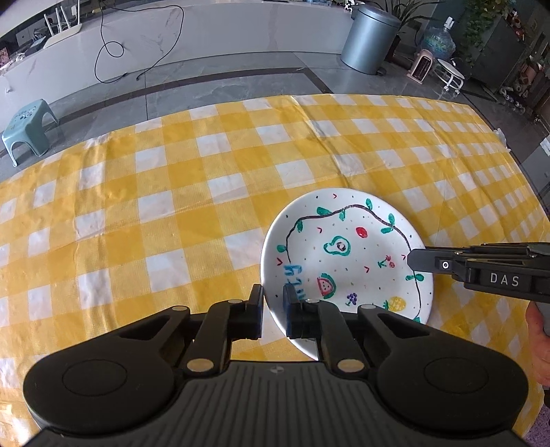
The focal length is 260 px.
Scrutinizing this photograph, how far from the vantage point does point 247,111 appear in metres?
0.272

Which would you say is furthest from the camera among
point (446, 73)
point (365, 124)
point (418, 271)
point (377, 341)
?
point (446, 73)

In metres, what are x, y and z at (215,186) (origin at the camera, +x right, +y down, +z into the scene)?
(-0.053, -0.038, 0.219)

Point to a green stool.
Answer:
[29,131]

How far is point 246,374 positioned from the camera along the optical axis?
0.057 metres

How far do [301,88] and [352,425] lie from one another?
3.959 ft

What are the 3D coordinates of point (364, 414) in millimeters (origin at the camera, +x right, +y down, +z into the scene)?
(19, 39, 42)

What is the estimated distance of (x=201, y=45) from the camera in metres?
0.986

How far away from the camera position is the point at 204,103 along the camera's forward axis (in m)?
0.887

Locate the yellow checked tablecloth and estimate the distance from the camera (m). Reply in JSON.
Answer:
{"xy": [172, 193], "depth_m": 0.209}

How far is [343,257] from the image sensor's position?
7.72 inches

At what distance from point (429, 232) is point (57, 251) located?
0.363 m

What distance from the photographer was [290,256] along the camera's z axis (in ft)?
0.606

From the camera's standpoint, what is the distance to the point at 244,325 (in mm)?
99

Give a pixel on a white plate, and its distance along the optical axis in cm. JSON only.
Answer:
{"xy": [347, 254], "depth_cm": 19.7}

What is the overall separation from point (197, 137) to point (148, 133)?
57 millimetres

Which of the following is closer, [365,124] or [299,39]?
[365,124]

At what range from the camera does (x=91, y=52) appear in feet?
2.347

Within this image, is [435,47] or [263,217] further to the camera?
[435,47]

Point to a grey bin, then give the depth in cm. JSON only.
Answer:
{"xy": [371, 38], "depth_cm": 104.5}

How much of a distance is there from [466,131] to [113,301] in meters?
0.602
